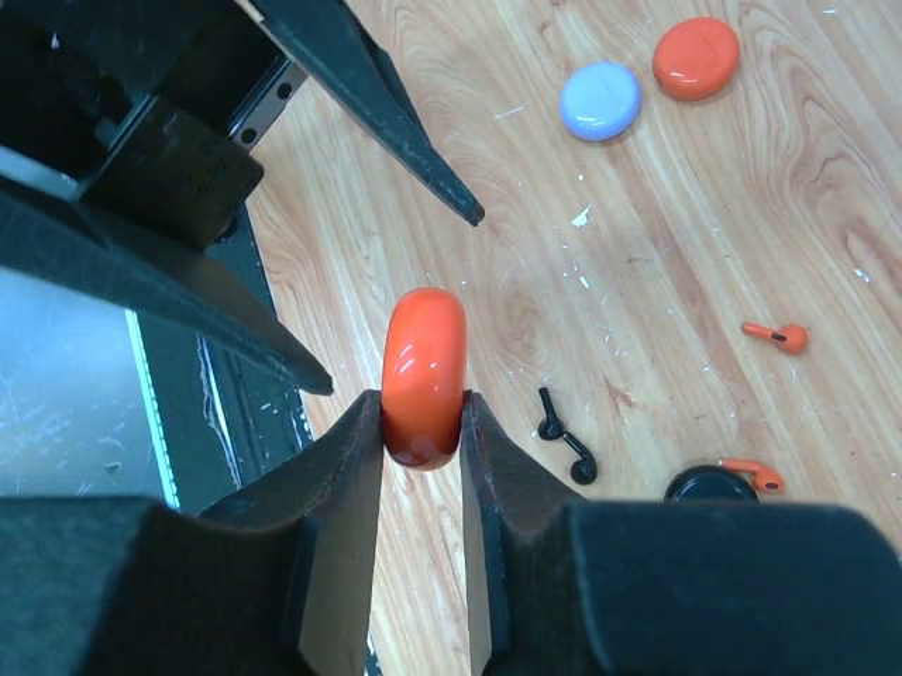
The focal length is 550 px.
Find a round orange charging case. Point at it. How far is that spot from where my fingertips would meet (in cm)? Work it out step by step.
Where the fingertips would meet: at (423, 406), depth ≈ 14.9 cm
Round orange charging case: at (696, 55), depth ≈ 32.9 cm
Forward = object depth − fingertip depth = 32.9 − 14.9 = 18.0 cm
Right of the fingertips ≈ 15.8 cm
Down from the fingertips ≈ -18.9 cm
Total distance = √(forward² + right² + down²) = √(18.0² + 15.8² + (-18.9)²) = 30.5 cm
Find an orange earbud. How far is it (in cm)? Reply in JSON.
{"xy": [765, 479], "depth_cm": 29.1}
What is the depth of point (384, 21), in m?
0.420
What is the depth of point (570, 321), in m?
0.347
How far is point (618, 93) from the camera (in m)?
0.340
